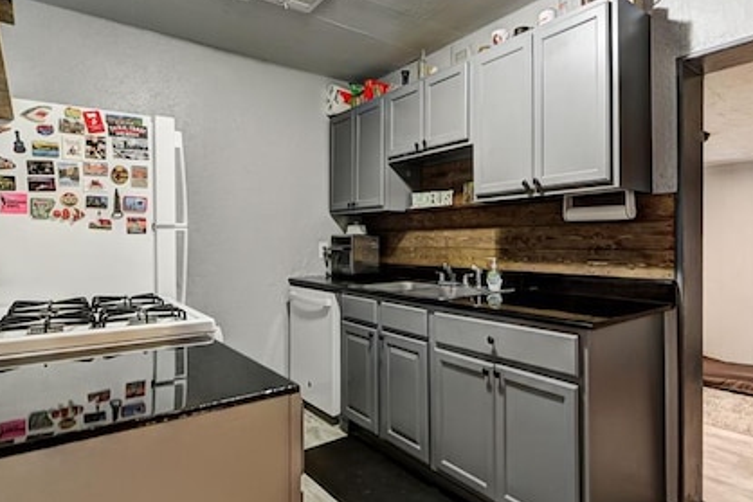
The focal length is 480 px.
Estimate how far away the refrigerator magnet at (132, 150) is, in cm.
221.1
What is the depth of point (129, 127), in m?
2.207
